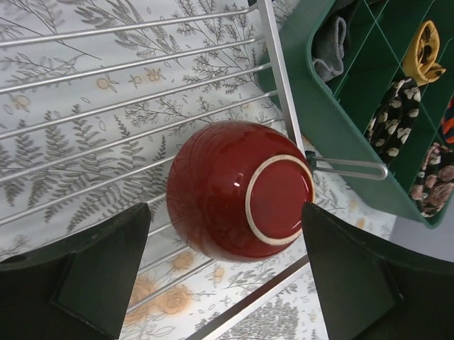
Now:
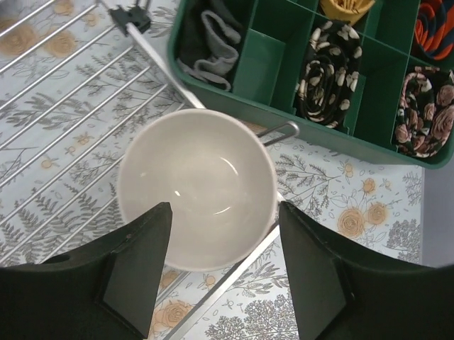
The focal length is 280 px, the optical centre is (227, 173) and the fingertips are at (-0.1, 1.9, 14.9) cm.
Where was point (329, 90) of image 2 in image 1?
[378, 133]
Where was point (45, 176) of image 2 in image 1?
[96, 97]
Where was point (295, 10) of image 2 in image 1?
[386, 55]
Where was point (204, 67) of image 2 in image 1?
[317, 68]
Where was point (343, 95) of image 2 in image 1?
[392, 143]
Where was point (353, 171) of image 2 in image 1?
[355, 208]
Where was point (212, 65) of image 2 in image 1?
[326, 69]
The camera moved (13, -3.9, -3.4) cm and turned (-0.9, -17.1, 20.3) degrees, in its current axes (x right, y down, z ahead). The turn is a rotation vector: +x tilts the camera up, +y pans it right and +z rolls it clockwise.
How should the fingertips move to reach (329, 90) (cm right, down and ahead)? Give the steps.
In image 1: (378, 133)
Lens distortion: small
With the camera's turn undone = (378, 133) rotated by (0.9, 17.1, -20.3) degrees = (477, 39)
Disparity in x = 477 - 329 = 148 px
Pixels from centre = 477 - 227 = 250 px
Depth = (focal length * move right - pixels from centre * move ahead) / disparity = (280 * 13 - 250 * (-3.4)) / 148 = (3640 - (-850)) / 148 = 4490 / 148 = 30.3 cm
Right of the camera: about 11.2 cm
Down from the camera: about -9.1 cm
Offset = (right, down, depth) - fingertips = (11.2, -9.1, 30.3) - (-0.1, 1.9, 14.9) = (11.3, -11.0, 15.4) cm
Would the fingertips close on that exact spot? no
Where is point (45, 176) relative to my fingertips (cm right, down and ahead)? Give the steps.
In image 1: (96, 97)
Lens distortion: small
With the camera's turn undone = (96, 97) rotated by (0.9, 17.1, -20.3) degrees = (169, 132)
Disparity in x = 169 - 45 = 124 px
Pixels from centre = 169 - 227 = -58 px
Depth = (focal length * move right - pixels from centre * move ahead) / disparity = (280 * 13 - (-58) * (-3.4)) / 124 = (3640 - 197.2) / 124 = 3442.8 / 124 = 27.8 cm
Right of the camera: about -18.3 cm
Down from the camera: about 0.3 cm
Offset = (right, down, depth) - fingertips = (-18.3, 0.3, 27.8) - (-0.1, 1.9, 14.9) = (-18.2, -1.6, 12.9) cm
Would the fingertips close on that exact spot? no
